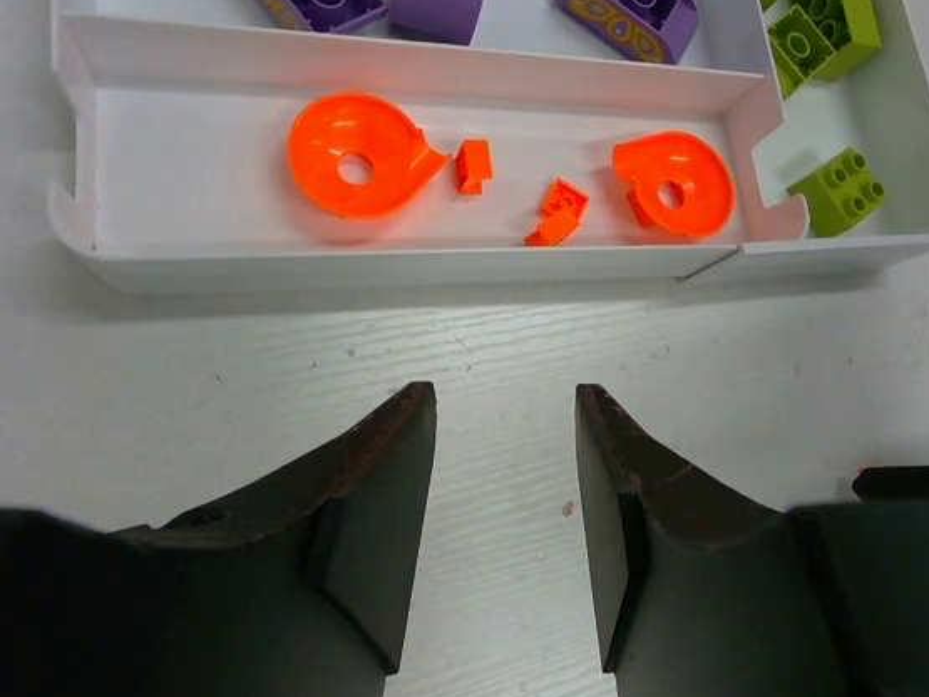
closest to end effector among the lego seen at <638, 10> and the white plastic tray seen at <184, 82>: the white plastic tray
